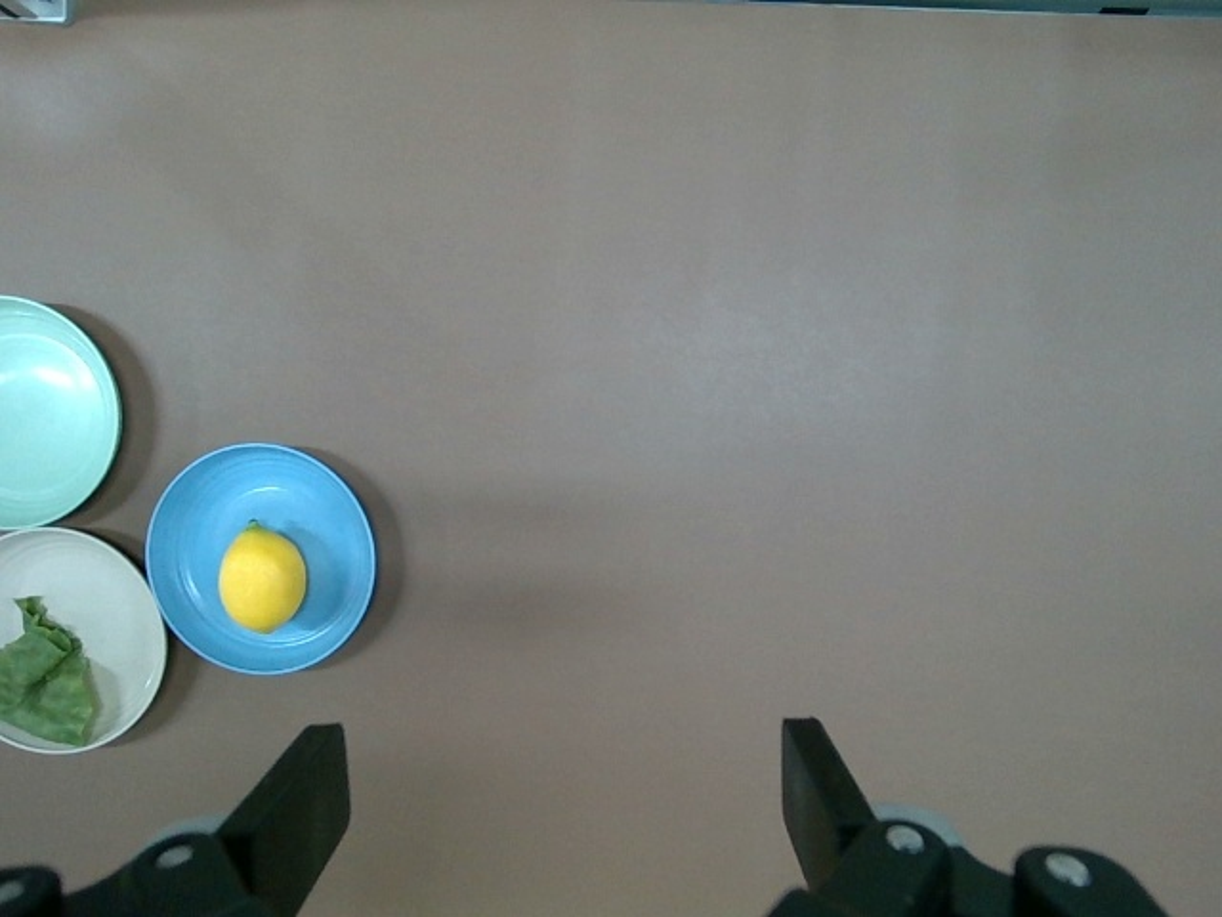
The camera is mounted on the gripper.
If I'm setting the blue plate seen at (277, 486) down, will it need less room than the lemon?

no

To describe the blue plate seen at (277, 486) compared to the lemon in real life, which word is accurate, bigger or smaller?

bigger

